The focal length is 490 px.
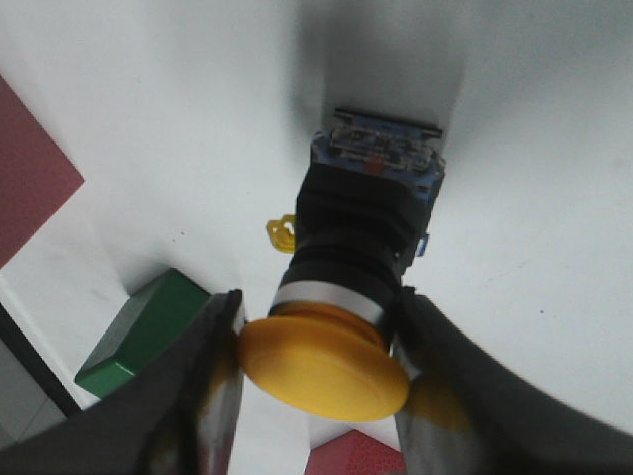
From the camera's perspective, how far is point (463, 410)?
74mm

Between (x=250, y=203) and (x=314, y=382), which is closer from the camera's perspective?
(x=314, y=382)

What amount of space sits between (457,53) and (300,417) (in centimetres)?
24.5

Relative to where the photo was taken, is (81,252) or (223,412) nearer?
(223,412)

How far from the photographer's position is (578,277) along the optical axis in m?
0.161

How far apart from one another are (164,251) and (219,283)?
0.028 metres

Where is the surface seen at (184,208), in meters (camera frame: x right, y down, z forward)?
(-0.052, -0.011, 0.196)

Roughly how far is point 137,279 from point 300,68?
0.495 ft

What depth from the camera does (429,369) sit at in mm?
92

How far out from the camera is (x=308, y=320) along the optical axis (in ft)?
0.321

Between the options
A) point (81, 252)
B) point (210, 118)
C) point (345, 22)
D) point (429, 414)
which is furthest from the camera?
point (81, 252)

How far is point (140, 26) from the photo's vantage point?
14.3 cm

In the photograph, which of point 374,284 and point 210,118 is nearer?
point 374,284

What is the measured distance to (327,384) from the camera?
0.101 meters

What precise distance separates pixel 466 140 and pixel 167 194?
0.379ft

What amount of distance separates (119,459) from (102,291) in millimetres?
226

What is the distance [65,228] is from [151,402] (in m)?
0.186

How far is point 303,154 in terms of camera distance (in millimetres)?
159

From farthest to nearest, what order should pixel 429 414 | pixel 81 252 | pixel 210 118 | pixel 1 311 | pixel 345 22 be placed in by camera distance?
1. pixel 1 311
2. pixel 81 252
3. pixel 210 118
4. pixel 345 22
5. pixel 429 414

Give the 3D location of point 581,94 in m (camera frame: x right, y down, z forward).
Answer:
(0.064, -0.035, 0.119)

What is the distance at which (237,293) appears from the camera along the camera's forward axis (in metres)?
0.124

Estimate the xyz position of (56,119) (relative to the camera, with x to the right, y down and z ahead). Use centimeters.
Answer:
(-9.5, -4.3, 18.2)

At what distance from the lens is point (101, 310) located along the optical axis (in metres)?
0.280
